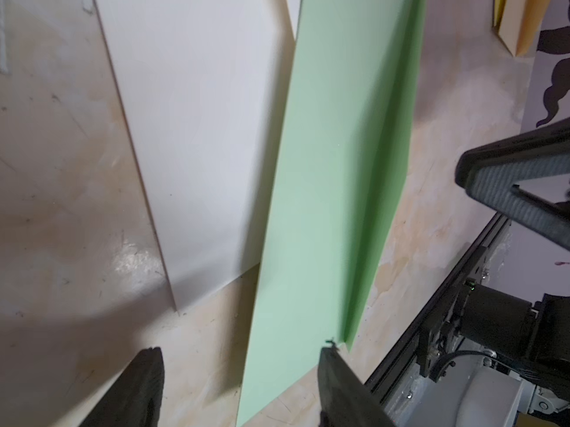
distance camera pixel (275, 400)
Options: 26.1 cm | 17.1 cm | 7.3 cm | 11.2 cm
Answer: 17.1 cm
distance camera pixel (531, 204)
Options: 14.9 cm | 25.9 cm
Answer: 14.9 cm
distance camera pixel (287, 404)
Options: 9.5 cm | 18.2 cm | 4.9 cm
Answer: 18.2 cm
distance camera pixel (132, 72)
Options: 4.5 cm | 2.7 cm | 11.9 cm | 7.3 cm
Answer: 7.3 cm
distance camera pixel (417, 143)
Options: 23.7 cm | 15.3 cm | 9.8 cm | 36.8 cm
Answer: 23.7 cm
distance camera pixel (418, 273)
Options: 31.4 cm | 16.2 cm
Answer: 31.4 cm
